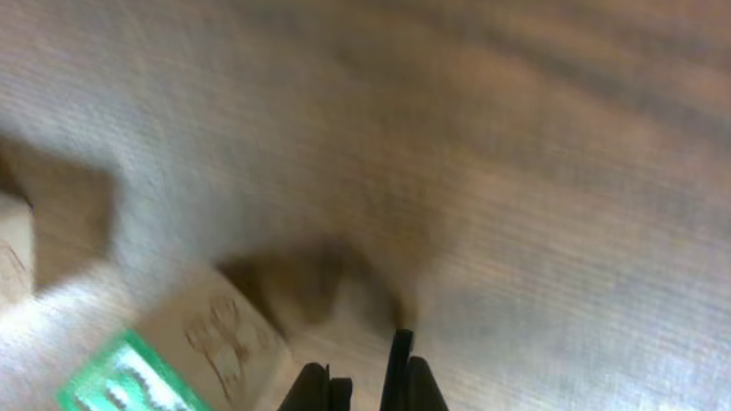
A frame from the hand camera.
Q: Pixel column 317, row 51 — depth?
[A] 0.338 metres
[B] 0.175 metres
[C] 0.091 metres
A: C
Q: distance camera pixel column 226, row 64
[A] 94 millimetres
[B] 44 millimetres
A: A
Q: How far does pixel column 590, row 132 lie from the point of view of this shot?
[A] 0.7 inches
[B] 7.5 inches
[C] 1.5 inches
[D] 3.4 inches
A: D
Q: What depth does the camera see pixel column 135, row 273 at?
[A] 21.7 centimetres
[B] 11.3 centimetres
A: B
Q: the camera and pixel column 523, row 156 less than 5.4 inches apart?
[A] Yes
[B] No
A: A
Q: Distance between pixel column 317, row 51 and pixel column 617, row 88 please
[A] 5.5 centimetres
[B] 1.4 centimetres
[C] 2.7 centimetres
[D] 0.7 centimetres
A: A
